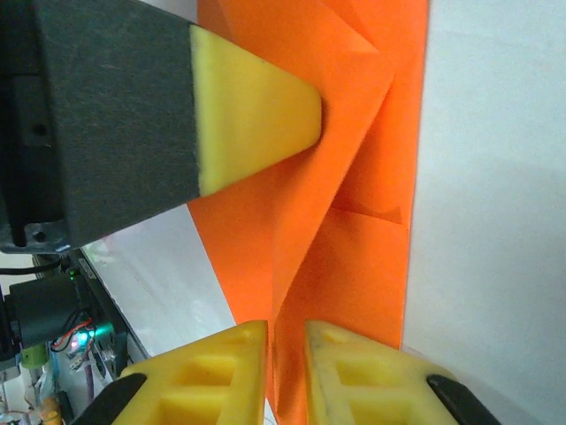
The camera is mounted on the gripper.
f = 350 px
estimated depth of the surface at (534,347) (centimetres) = 7
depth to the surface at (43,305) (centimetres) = 32
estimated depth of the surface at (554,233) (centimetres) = 6
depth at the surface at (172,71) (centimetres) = 7
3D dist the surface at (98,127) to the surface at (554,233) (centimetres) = 9
